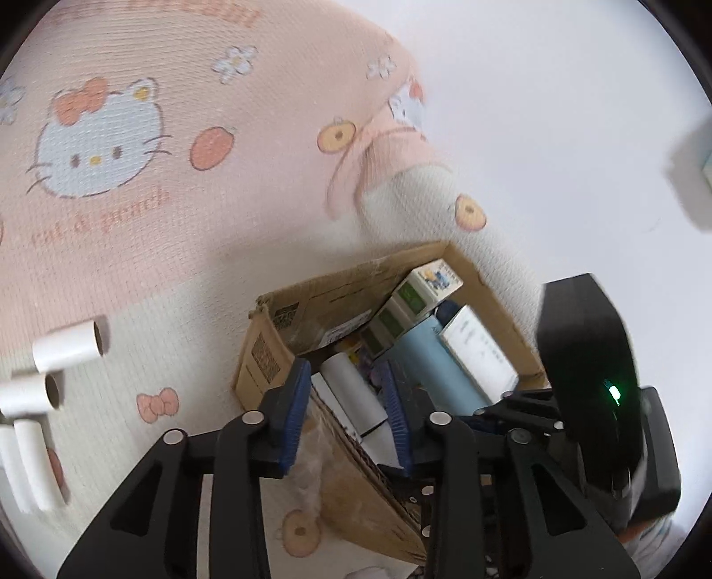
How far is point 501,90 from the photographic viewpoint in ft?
1.057

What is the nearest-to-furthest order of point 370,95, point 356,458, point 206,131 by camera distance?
1. point 356,458
2. point 206,131
3. point 370,95

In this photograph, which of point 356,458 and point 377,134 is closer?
point 356,458

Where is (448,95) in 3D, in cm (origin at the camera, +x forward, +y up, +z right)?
(37.9, 37.1, 18.0)

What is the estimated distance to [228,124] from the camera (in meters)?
0.276

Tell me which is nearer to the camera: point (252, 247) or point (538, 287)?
point (538, 287)

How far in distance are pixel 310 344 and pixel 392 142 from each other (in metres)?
0.314

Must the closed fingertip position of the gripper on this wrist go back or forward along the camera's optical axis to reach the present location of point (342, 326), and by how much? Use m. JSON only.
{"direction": "forward", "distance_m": 0.160}

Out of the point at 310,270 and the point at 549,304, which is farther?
the point at 310,270

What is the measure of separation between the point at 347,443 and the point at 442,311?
22.7 centimetres

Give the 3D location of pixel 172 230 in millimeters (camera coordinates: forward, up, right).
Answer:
(310, 91, -244)

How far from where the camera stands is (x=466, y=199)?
34.5cm

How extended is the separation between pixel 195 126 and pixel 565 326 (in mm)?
382

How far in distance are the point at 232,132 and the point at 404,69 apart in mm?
315

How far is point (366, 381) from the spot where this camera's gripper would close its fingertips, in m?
0.204

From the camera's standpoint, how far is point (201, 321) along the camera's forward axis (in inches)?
12.10

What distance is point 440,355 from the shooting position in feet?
0.920

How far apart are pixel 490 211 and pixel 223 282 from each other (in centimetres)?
39.6

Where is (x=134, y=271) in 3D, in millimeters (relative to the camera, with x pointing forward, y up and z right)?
(279, 34, -287)

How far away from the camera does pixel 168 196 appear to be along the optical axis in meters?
0.284

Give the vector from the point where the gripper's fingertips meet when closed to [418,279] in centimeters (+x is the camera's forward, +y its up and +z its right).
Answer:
(16.4, 5.4, 7.4)

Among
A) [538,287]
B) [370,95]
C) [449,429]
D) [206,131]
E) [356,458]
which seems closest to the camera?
[449,429]

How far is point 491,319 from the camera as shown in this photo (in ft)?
1.073

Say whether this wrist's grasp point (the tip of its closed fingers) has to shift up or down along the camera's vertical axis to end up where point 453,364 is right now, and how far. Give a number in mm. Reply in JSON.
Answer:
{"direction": "down", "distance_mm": 40}

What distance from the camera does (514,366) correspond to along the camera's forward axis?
0.315 metres

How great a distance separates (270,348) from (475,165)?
1.450ft

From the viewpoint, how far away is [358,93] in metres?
0.349
